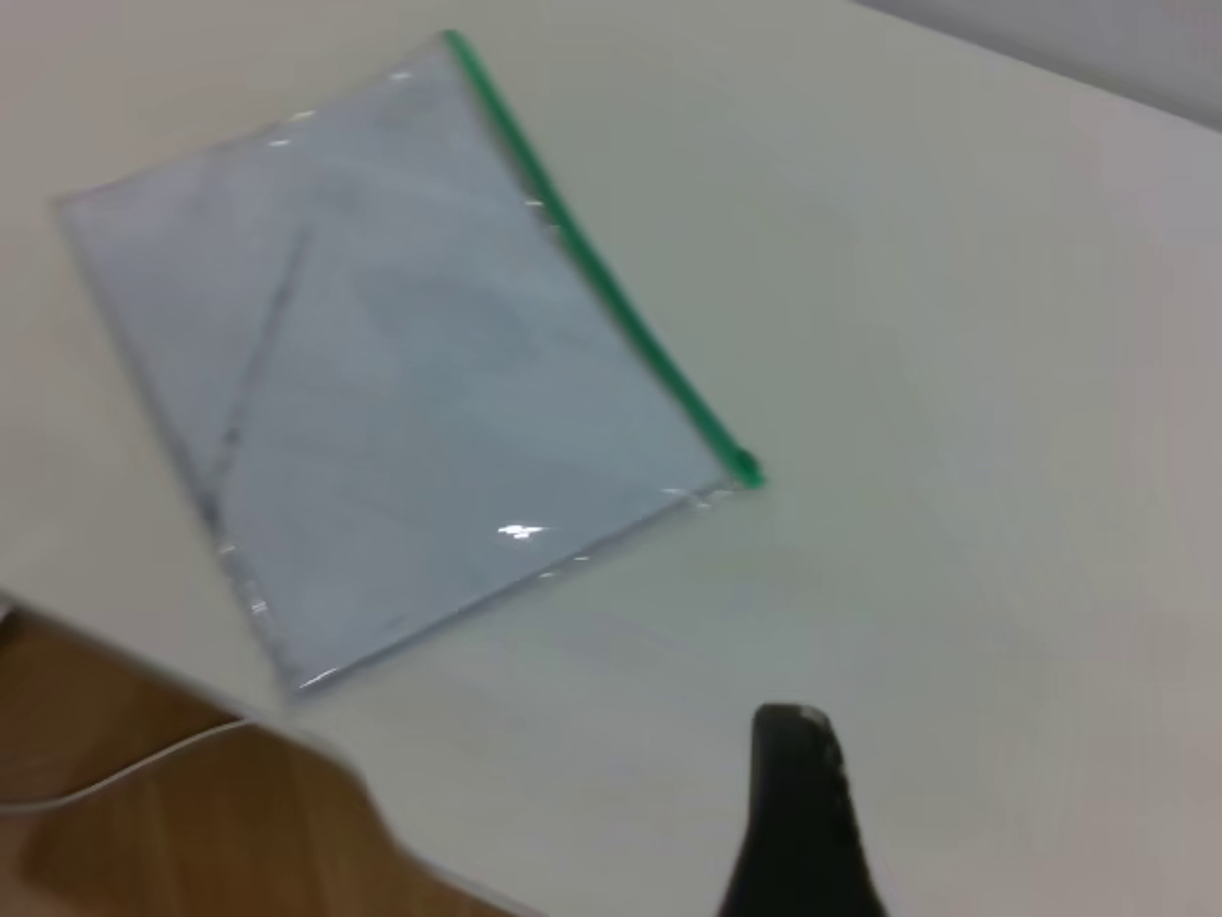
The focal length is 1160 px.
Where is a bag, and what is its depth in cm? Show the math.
Pixel: (401, 344)
Edge pixels: (171, 452), (598, 256)
Size in the image = √((598 - 171)² + (452 - 256)²) = 470 px
True size ≈ 23.3 cm
Distance = focal length × true size / size in the image = 1160 × 23.3 / 470 = 57.5 cm
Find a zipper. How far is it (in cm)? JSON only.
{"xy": [602, 277], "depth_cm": 60.1}
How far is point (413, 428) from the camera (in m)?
0.545
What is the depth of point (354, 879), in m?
1.262
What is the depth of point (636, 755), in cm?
47.2
